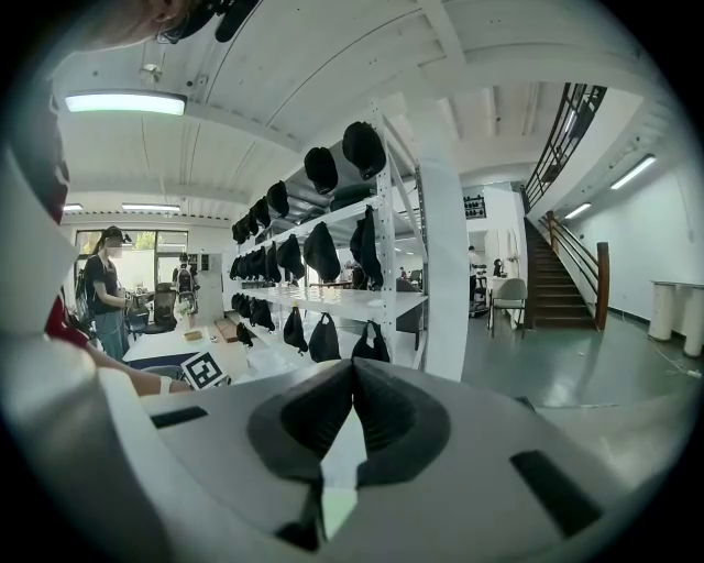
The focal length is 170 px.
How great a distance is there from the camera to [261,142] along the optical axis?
1379mm

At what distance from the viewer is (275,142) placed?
1.429m

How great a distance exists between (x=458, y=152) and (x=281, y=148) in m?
5.516

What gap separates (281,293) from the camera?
4.139ft

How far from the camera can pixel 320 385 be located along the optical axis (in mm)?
68

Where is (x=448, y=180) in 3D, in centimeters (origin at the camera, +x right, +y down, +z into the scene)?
(53.5, -54.5, 76.4)

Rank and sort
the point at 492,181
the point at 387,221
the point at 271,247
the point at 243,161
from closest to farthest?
the point at 387,221
the point at 271,247
the point at 243,161
the point at 492,181

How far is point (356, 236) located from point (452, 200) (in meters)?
0.636

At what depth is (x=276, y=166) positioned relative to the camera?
212.6 centimetres

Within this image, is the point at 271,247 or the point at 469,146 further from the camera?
the point at 469,146

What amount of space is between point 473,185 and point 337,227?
6.570 m

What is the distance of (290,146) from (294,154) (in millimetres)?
126

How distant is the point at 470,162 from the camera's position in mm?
4073

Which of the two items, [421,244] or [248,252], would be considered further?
[248,252]

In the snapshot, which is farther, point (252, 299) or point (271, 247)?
point (252, 299)

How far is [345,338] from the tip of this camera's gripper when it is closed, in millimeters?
1393

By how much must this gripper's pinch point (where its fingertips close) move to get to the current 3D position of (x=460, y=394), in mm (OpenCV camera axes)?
(51, -6, -54)

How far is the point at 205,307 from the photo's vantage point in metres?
3.421

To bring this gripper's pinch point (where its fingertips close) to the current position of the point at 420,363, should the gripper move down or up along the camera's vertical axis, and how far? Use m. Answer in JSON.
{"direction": "down", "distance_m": 0.467}

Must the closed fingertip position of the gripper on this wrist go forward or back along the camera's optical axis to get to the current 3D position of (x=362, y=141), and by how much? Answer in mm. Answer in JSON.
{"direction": "forward", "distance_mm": 392}

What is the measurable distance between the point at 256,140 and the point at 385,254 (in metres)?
1.981

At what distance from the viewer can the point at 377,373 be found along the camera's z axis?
0.078 m

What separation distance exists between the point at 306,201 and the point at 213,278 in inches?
155.79

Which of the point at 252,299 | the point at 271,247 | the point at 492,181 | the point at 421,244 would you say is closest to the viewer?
the point at 421,244

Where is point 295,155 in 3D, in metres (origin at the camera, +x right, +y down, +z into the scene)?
(-0.702, -1.541, 1.729)

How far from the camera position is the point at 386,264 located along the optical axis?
536 millimetres

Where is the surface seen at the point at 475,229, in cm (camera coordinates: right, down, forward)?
(382.7, -153.8, 430.7)
